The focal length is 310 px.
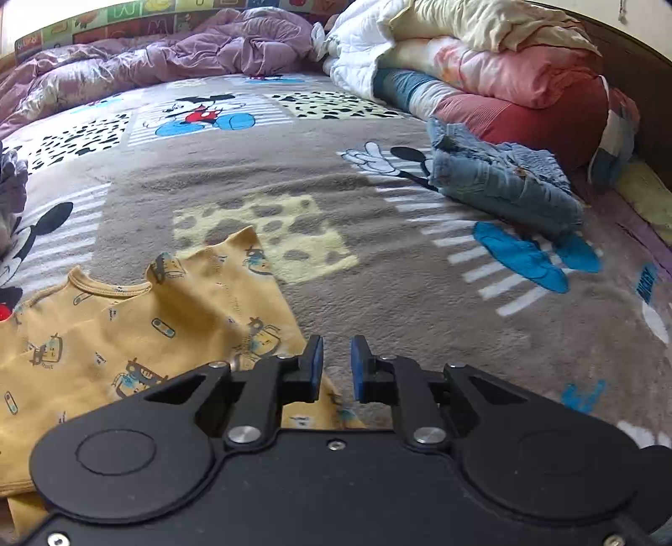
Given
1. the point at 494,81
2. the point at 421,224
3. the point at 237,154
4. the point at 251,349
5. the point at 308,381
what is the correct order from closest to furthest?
1. the point at 308,381
2. the point at 251,349
3. the point at 421,224
4. the point at 237,154
5. the point at 494,81

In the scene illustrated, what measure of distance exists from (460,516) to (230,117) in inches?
24.88

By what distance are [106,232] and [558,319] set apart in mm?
436

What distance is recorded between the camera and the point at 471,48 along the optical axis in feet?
1.665

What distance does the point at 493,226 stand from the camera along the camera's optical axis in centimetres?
33.8

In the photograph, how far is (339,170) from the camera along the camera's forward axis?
15.20 inches

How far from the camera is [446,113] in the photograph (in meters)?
0.585

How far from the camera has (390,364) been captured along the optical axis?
0.104 meters

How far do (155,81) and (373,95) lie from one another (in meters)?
0.809

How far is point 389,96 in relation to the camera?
72.9 centimetres

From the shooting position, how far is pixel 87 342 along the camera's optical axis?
0.498 feet

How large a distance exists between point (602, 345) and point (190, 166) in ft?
1.646

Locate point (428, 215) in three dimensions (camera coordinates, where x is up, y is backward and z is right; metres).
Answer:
(0.061, -0.336, 0.101)

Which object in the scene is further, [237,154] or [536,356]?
[237,154]

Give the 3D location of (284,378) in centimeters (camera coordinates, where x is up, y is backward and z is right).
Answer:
(-3.4, -9.5, -1.7)

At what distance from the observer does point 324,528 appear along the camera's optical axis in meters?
0.038

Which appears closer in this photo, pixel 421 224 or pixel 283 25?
pixel 421 224

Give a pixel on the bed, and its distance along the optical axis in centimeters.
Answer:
[378, 294], 23.4 centimeters
